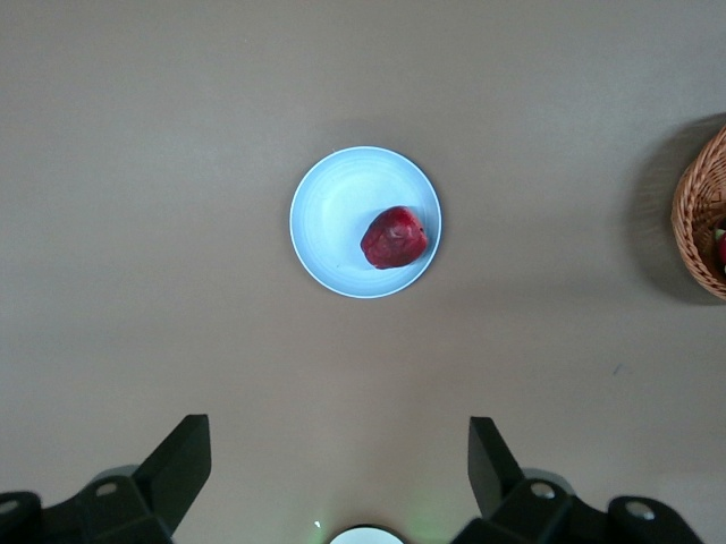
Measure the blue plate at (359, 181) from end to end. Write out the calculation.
True span ≈ 19.7 cm
Edge pixels: (365, 146), (365, 297)
Span in pixels = 297 - 146 = 151 px
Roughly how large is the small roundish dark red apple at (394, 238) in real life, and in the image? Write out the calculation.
True span ≈ 7.8 cm
Edge pixels: (364, 253), (421, 225)
Span in pixels = √((421 - 364)² + (253 - 225)²) = 64 px
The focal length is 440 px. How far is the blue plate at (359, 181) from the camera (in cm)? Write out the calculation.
Distance from the camera = focal length × true span / span in pixels = 440 × 19.7 / 151 = 57.4 cm
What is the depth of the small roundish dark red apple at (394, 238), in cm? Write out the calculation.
Distance from the camera = focal length × true span / span in pixels = 440 × 7.8 / 64 = 53.6 cm
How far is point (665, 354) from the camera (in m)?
0.617
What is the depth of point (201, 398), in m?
0.667
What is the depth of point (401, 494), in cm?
68.7
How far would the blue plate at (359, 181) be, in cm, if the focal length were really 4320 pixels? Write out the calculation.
Distance from the camera = focal length × true span / span in pixels = 4320 × 19.7 / 151 = 563.6 cm
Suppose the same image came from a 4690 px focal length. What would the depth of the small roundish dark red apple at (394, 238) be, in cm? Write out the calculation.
Distance from the camera = focal length × true span / span in pixels = 4690 × 7.8 / 64 = 571.6 cm
